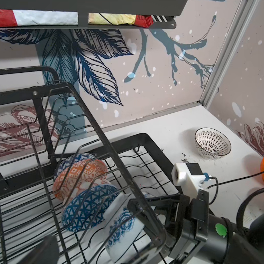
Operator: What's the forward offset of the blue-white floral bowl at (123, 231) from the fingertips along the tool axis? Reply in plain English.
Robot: 0.103 m from the fingertips.
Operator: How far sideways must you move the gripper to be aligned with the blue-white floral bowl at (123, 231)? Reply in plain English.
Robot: It comes to 0.024 m left.
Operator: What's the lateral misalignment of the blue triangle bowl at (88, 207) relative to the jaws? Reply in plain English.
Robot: Probably 0.094 m left.
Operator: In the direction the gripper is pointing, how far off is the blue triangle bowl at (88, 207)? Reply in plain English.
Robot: About 0.172 m.
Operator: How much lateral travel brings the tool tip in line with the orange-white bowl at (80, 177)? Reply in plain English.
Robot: 0.114 m left, approximately.
